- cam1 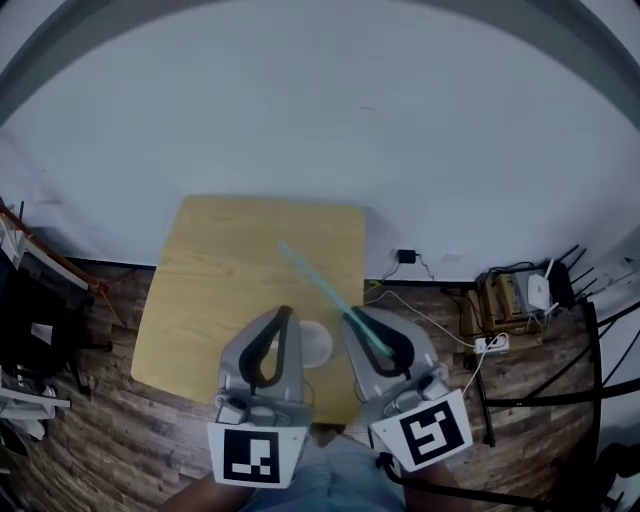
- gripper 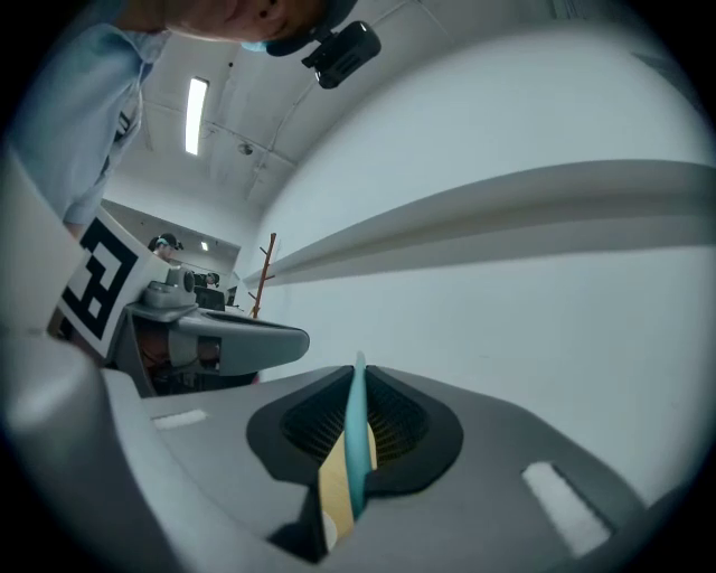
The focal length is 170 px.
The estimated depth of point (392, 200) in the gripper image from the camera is 526 mm.
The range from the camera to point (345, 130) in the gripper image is 1149 mm.
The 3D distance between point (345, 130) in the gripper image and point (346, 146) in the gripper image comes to 383 mm.
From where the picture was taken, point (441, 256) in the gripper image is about 529 mm away.
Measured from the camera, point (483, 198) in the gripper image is 380 mm away.
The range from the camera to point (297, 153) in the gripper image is 2083 mm.
